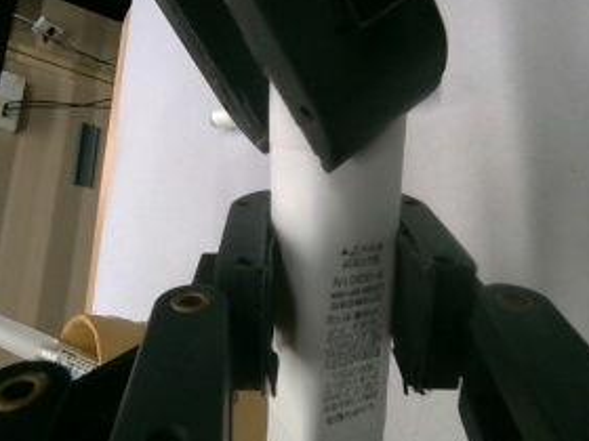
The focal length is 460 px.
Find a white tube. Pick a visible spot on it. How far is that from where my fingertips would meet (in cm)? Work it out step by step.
Where the fingertips would meet: at (315, 234), depth: about 11.4 cm
White tube: at (335, 208), depth: about 6.8 cm
Forward = object depth - fingertip depth = 6.8 - 11.4 = -4.6 cm
Right of the fingertips: about -0.1 cm
Down from the fingertips: about -0.7 cm
Distance = sqrt(forward^2 + right^2 + down^2) = sqrt((-4.6)^2 + (-0.1)^2 + (-0.7)^2) = 4.7 cm
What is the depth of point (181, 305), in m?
0.07
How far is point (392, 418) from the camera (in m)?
0.15
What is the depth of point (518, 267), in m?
0.13
